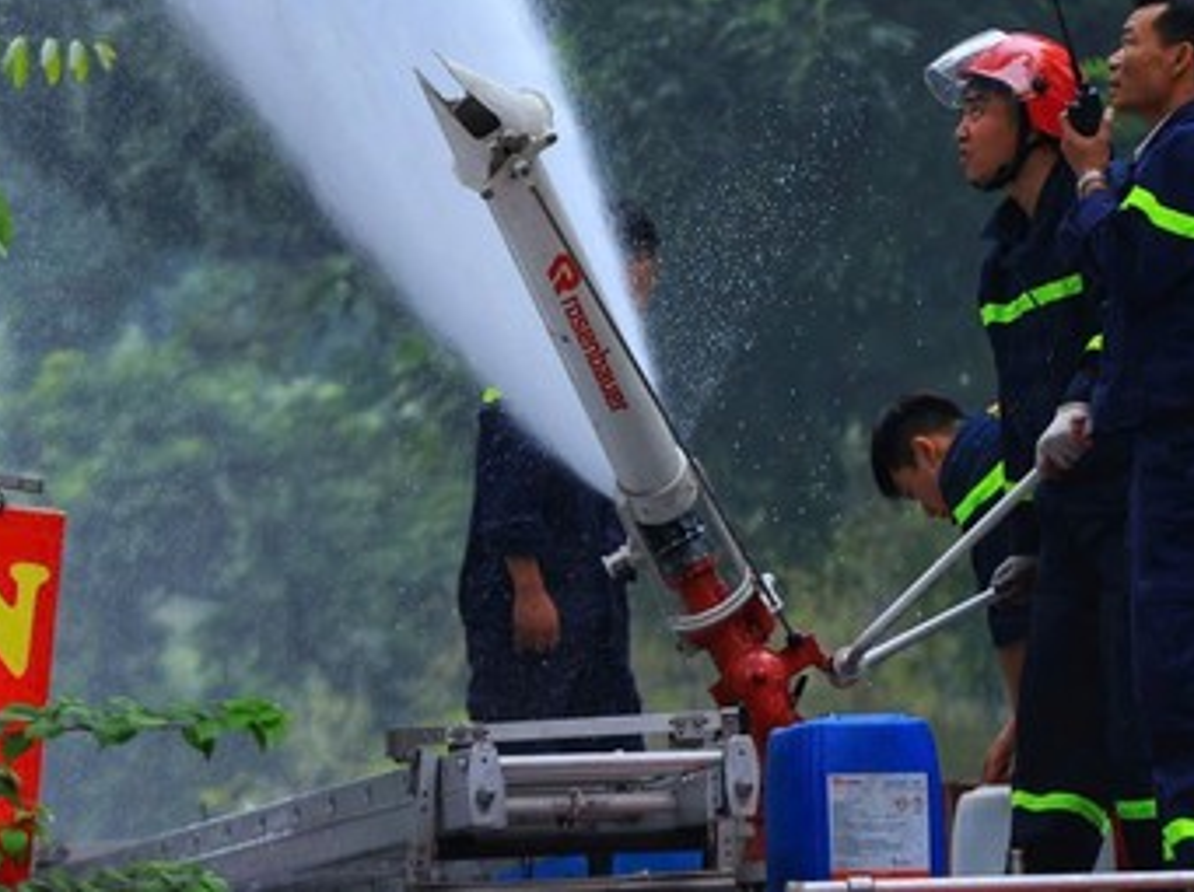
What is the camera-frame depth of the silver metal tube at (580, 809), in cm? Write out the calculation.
Edge pixels: (505, 809), (676, 809)
Physical size across the view: about 27.6 cm
Size in the image = 676 - 505 = 171 px
Focal length: about 8080 px
Depth = focal length * physical size / size in the image = 8080 * 27.6 / 171 = 1304.1 cm
